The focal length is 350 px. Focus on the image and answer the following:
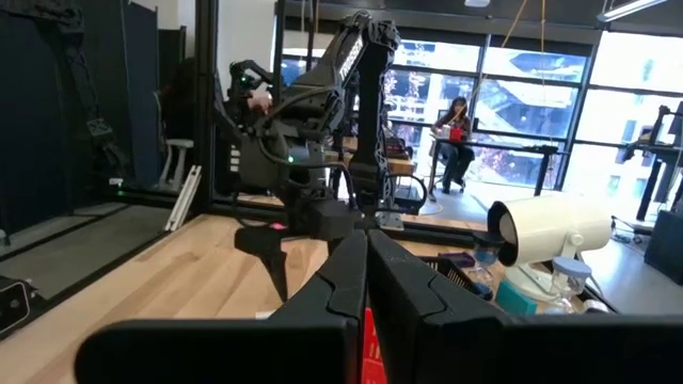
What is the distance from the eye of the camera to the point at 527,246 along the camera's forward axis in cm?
52.9

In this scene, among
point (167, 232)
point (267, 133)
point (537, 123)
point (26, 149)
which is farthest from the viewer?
point (537, 123)

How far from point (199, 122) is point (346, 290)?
2.415 ft

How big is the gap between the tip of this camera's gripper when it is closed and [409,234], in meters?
0.65

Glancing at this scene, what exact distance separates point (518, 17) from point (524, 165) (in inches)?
62.77

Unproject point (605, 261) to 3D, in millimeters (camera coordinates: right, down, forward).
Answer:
(2176, 597, 2813)

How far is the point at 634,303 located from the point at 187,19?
14.358 ft

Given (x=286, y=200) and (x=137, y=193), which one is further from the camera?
(x=137, y=193)

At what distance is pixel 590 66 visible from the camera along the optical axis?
12.013ft

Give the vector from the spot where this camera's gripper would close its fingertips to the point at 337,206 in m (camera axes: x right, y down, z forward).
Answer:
(-0.013, 0.003, 0.325)

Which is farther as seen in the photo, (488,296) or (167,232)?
(167,232)

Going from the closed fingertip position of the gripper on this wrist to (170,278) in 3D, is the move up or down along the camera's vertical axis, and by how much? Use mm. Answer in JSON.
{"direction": "down", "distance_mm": 111}

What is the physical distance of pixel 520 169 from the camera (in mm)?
3961

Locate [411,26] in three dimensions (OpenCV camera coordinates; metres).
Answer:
(0.807, -1.828, 3.887)

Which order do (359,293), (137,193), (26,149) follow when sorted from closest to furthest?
(359,293) < (137,193) < (26,149)

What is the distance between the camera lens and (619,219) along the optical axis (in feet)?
10.70

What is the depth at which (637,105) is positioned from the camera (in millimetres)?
3628

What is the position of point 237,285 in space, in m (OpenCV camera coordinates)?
(-0.149, 0.140, 0.506)

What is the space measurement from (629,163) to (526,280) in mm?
3957

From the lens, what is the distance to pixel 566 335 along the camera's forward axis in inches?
1.39

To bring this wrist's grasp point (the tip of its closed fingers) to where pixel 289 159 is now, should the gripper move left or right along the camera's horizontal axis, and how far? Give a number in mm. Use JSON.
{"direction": "left", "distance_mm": 65}

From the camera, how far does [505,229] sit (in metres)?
0.56

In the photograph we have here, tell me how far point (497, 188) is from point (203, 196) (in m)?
3.92

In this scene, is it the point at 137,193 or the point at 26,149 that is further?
the point at 26,149

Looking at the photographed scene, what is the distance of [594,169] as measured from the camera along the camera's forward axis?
12.440 ft

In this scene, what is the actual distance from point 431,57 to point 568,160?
1914mm

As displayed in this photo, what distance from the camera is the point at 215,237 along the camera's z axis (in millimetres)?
658
